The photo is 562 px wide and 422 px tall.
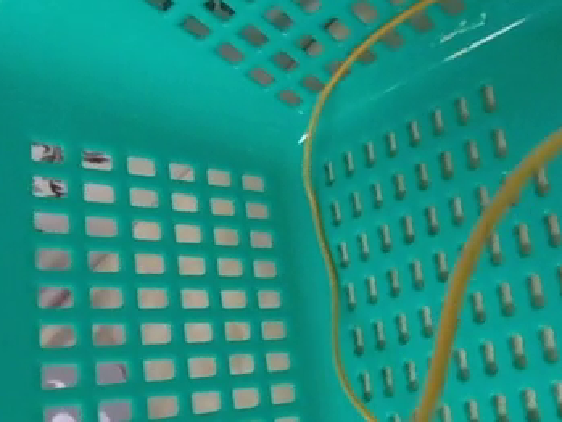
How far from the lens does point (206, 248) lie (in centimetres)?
20.4

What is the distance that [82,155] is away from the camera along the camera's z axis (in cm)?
19.6

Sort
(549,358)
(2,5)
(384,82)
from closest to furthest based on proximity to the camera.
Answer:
1. (549,358)
2. (2,5)
3. (384,82)

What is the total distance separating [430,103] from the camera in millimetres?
201

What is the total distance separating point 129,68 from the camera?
0.202 m

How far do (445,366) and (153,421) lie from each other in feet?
0.277

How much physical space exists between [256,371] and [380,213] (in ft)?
0.212

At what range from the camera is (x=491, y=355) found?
17.6cm

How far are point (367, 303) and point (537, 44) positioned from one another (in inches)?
3.68

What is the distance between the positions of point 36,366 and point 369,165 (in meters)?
0.118

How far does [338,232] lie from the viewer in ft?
0.711

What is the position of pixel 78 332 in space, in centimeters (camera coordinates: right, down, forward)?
(-5.3, 3.2, 17.1)

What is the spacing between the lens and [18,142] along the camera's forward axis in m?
0.188

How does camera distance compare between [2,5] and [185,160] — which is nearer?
[2,5]

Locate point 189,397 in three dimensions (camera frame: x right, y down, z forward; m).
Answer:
(-0.026, 0.054, 0.184)

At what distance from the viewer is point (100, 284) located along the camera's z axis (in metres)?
0.179

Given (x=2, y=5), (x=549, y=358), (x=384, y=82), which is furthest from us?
(x=384, y=82)

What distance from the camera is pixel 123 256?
0.612 feet

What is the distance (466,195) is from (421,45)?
0.162 feet

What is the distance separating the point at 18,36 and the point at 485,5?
133 millimetres

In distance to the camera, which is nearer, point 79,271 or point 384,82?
point 79,271

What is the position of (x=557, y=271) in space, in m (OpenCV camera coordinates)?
(0.076, 0.016, 0.165)

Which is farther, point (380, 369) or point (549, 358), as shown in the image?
point (380, 369)
